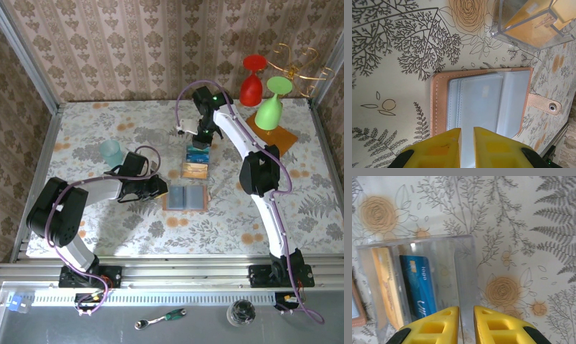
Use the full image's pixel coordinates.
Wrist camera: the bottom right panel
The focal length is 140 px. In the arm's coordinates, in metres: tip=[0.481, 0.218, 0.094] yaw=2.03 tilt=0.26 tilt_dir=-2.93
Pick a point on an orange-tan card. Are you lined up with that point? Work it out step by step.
Orange-tan card: at (385, 284)
Going straight down, the gripper lands at: (461, 278)
Error right in the picture ≈ -0.077 m
Error up in the picture ≈ 0.005 m (measured parallel to the ground, though from here the point appears below the landing spot)
Picture right, in the arm's axes = (cos(yaw), sin(yaw)) = (cos(2.03), sin(2.03)) = (-0.443, 0.896)
Picture up, in the arm's axes = (-sin(yaw), cos(yaw)) = (-0.896, -0.443)
Move = error right · picture right + error up · picture up = -0.077 · (-0.443, 0.896) + 0.005 · (-0.896, -0.443) = (0.030, -0.071) m
New position = tip + move = (0.481, 0.218) + (0.030, -0.071) = (0.511, 0.147) m
Distance to move = √(0.030² + (-0.071)²) = 0.077 m
Lined up (within 0.02 m)? 0.077 ≥ 0.02, so no
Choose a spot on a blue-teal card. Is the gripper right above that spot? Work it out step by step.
Blue-teal card: at (420, 284)
Going straight down, the gripper lands at: (461, 278)
Error right in the picture ≈ -0.038 m
Error up in the picture ≈ 0.009 m (measured parallel to the ground, though from here the point appears below the landing spot)
Picture right, in the arm's axes = (cos(yaw), sin(yaw)) = (cos(2.03), sin(2.03)) = (-0.443, 0.896)
Picture up, in the arm's axes = (-sin(yaw), cos(yaw)) = (-0.896, -0.443)
Move = error right · picture right + error up · picture up = -0.038 · (-0.443, 0.896) + 0.009 · (-0.896, -0.443) = (0.009, -0.038) m
New position = tip + move = (0.481, 0.218) + (0.009, -0.038) = (0.490, 0.180) m
Distance to move = √(0.009² + (-0.038)²) = 0.039 m
Lined up (within 0.02 m)? 0.039 ≥ 0.02, so no
